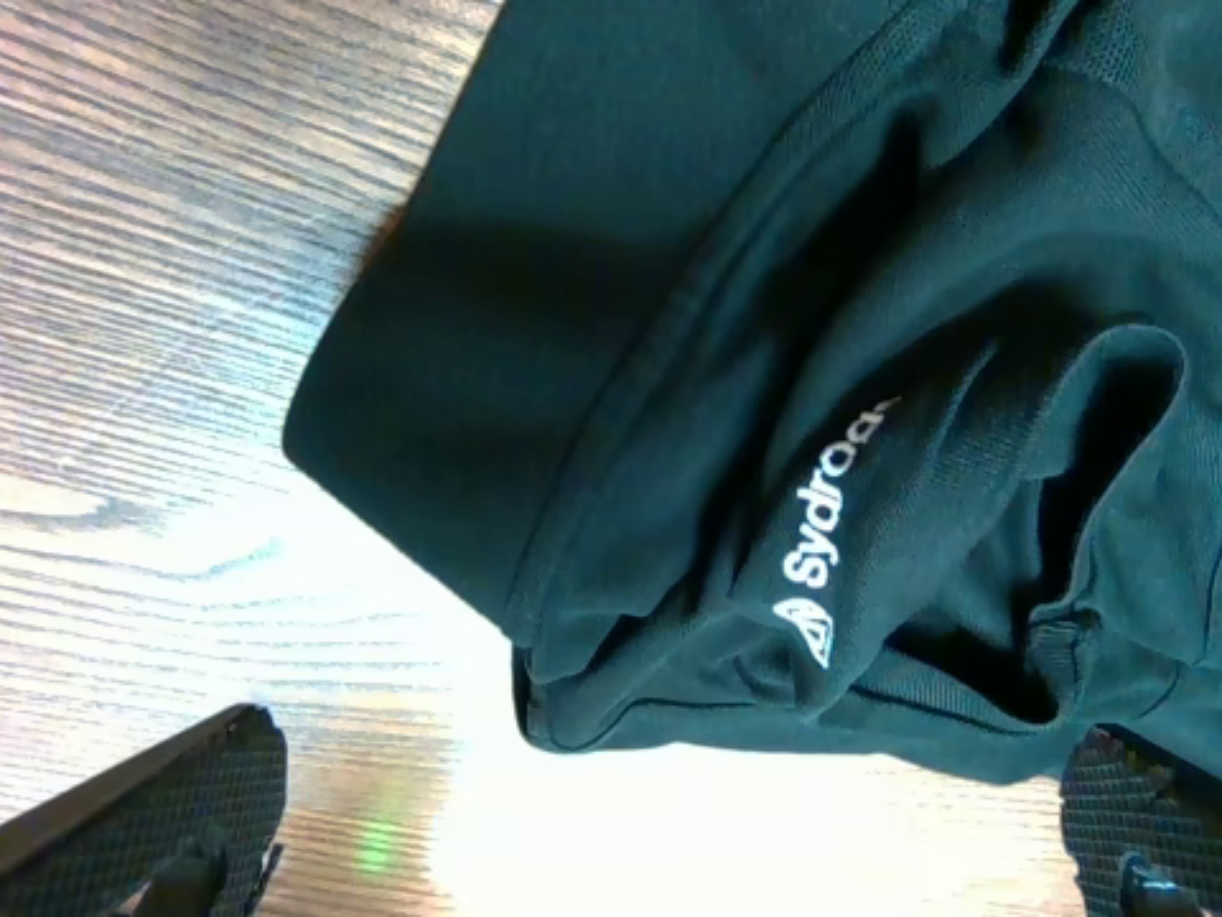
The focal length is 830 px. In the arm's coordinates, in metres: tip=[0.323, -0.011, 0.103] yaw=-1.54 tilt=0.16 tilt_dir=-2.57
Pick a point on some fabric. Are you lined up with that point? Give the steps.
Fabric: pixel (899, 373)
Going straight down, the gripper lands at: (643, 396)
Offset right in the picture ≈ 0.046 m
Offset up in the picture ≈ 0.011 m
Picture right, in the arm's axes = (cos(yaw), sin(yaw)) = (cos(-1.54), sin(-1.54)) = (0.031, -1.000)
Picture up, in the arm's axes = (-sin(yaw), cos(yaw)) = (1.000, 0.031)
Move = offset right × picture right + offset up × picture up = 0.046 × (0.031, -1.000) + 0.011 × (1.000, 0.031) = (0.012, -0.046) m
New position = tip + move = (0.323, -0.011) + (0.012, -0.046) = (0.335, -0.057) m
Length of the move = √(0.012² + (-0.046)²) = 0.048 m
Lined up (within 0.02 m)? 0.048 ≥ 0.02, so no
